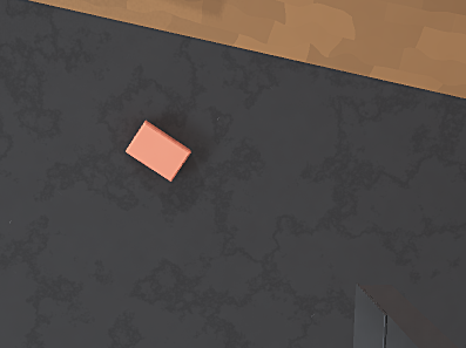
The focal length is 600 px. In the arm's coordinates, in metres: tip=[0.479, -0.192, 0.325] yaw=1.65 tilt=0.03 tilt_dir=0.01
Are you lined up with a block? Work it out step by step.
Block: pixel (157, 150)
Spot straight below the gripper: (169, 156)
Offset right in the image ~ -0.009 m
Offset up in the image ~ 0.005 m
Image right, in the arm's axes = (cos(yaw), sin(yaw)) = (cos(1.65), sin(1.65)) = (-0.079, 0.997)
Image up, in the arm's axes = (-sin(yaw), cos(yaw)) = (-0.997, -0.079)
Move = offset right * image right + offset up * image up = -0.009 * (-0.079, 0.997) + 0.005 * (-0.997, -0.079) = (-0.004, -0.009) m
Goal = tip + move = (0.479, -0.192) + (-0.004, -0.009) = (0.475, -0.201) m
Length of the move = sqrt((-0.004)**2 + (-0.009)**2) = 0.010 m
Lined up (within 0.02 m)? 0.010 < 0.02, so yes
